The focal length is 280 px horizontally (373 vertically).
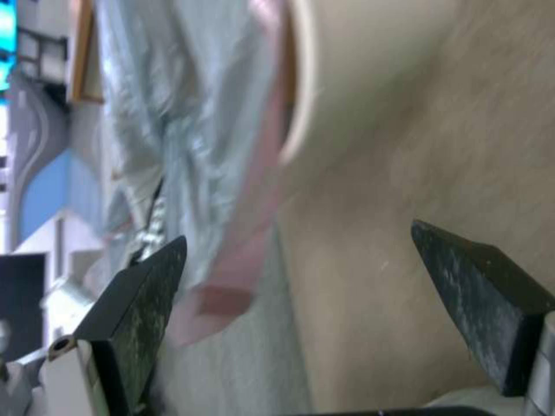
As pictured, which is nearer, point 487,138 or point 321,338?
point 487,138

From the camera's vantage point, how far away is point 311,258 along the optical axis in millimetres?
624

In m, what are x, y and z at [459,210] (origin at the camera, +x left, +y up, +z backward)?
(-0.254, 0.000, -0.393)

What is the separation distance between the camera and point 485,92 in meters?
0.384

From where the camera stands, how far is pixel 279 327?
2.285 ft

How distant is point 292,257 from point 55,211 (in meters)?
5.981

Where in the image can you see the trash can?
(323,70)

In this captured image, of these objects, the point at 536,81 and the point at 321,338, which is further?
the point at 321,338

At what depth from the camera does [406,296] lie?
1.461 feet

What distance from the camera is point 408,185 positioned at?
45.2cm

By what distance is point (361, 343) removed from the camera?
507 millimetres

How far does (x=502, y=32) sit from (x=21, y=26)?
5.834m

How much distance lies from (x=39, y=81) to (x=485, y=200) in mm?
6044

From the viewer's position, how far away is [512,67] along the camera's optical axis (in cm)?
36.5

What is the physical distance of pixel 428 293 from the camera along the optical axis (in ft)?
1.376

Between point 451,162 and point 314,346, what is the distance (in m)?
0.375

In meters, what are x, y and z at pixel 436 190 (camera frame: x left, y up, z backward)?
(-0.236, 0.022, -0.418)

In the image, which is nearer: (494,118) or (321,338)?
(494,118)
